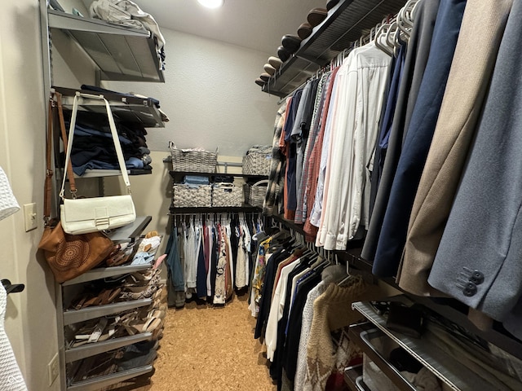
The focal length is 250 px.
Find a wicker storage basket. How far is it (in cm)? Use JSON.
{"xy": [192, 160], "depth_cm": 182.5}
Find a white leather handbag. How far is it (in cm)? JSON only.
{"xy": [95, 206], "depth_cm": 97.9}
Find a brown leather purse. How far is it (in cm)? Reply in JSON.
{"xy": [53, 236], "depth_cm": 94.4}
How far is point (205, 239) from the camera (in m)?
1.883
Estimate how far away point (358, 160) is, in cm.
77.8
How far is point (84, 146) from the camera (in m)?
1.076
